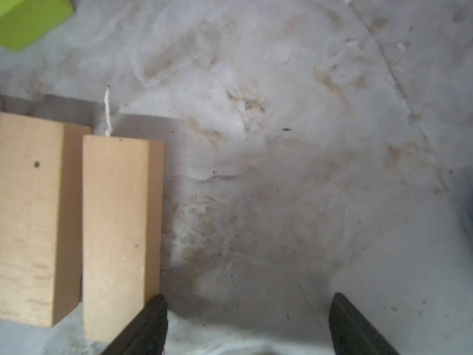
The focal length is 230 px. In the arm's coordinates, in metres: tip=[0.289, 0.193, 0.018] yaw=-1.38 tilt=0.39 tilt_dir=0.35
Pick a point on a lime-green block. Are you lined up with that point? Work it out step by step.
Lime-green block: at (12, 10)
Where the gripper would land: (247, 299)
Gap right in the image ~ -0.077 m
Gap up in the image ~ 0.106 m
Image right, in the arm's axes = (cos(yaw), sin(yaw)) = (cos(-1.38), sin(-1.38)) = (0.190, -0.982)
Image up, in the arm's axes = (-sin(yaw), cos(yaw)) = (0.982, 0.190)
Move = gap right * image right + gap up * image up = -0.077 * (0.190, -0.982) + 0.106 * (0.982, 0.190) = (0.089, 0.096) m
Goal = tip + move = (0.289, 0.193) + (0.089, 0.096) = (0.378, 0.289) m
Distance to move = sqrt(0.089**2 + 0.096**2) = 0.131 m
Lined up (within 0.02 m)? 0.131 >= 0.02, so no
